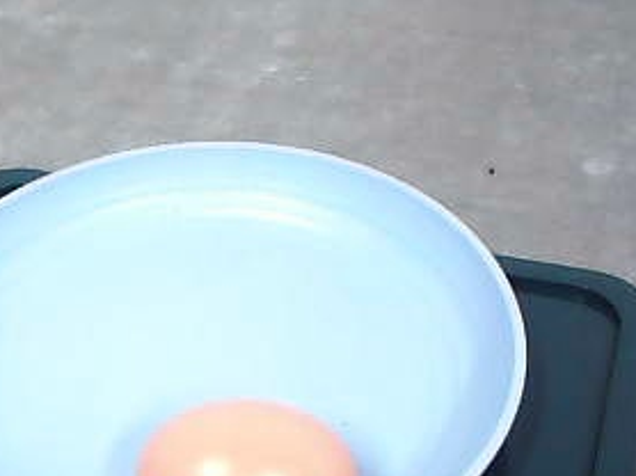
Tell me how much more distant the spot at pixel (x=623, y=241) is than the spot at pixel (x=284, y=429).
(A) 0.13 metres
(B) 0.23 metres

(A) 0.13 metres

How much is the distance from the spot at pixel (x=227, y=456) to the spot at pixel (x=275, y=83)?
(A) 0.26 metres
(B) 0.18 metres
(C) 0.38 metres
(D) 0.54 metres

(A) 0.26 metres

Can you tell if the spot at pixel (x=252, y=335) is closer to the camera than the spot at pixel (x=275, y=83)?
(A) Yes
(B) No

(A) Yes

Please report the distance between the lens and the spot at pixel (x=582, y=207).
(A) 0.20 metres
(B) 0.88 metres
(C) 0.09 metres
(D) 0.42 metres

(D) 0.42 metres

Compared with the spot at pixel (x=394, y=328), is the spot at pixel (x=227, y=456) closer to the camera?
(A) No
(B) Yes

(B) Yes

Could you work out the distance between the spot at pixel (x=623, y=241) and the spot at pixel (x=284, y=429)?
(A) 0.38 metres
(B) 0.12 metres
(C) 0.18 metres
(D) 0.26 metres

(C) 0.18 metres

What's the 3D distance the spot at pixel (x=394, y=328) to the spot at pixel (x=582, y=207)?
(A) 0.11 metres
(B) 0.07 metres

(A) 0.11 metres

